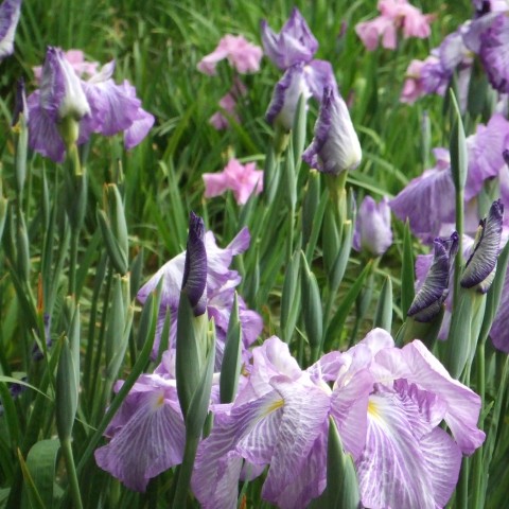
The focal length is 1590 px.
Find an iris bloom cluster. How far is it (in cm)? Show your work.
Pixel: (82, 107)
Endpoints: (28, 103), (152, 115)
Size in pixels = √((152 - 28)² + (115 - 103)²) = 125 px
Actual size ≈ 11.7 cm
Distance from the camera = focal length × actual size / size in pixels = 1590 × 11.7 / 125 = 148.8 cm
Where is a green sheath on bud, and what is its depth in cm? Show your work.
Pixel: (68, 374)
Endpoints: (64, 439), (71, 298)
Size in pixels = √((71 - 64)² + (439 - 298)²) = 141 px
Actual size ≈ 9.1 cm
Distance from the camera = focal length × actual size / size in pixels = 1590 × 9.1 / 141 = 102.6 cm
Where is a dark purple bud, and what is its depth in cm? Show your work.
Pixel: (196, 266)
Endpoints: (195, 214), (196, 315)
Size in pixels = √((196 - 195)² + (315 - 214)²) = 101 px
Actual size ≈ 6.0 cm
Distance from the camera = focal length × actual size / size in pixels = 1590 × 6.0 / 101 = 94.5 cm
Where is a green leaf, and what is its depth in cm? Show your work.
Pixel: (347, 305)
Endpoints: (326, 344), (371, 260)
Size in pixels = √((371 - 326)² + (344 - 260)²) = 95 px
Actual size ≈ 7.9 cm
Distance from the camera = focal length × actual size / size in pixels = 1590 × 7.9 / 95 = 132.2 cm
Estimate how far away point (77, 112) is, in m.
1.429
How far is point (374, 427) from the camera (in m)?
0.910
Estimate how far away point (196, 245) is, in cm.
95.3
